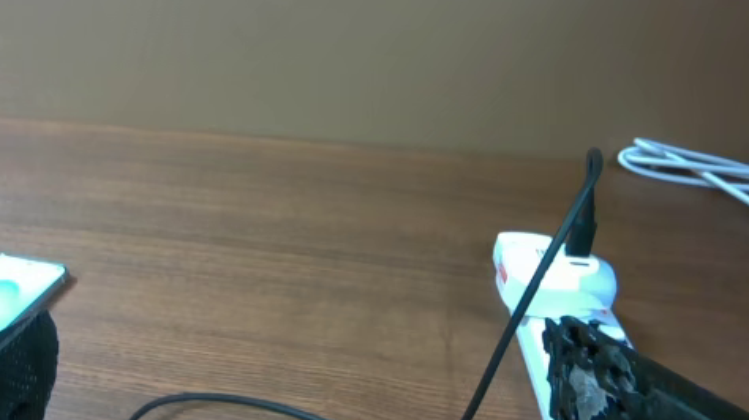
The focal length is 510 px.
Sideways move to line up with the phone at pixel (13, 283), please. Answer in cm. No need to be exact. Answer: 21cm left
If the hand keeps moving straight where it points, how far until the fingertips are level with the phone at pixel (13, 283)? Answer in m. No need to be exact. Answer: 0.22m
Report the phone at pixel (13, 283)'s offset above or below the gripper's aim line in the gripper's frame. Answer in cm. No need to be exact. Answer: 17cm down
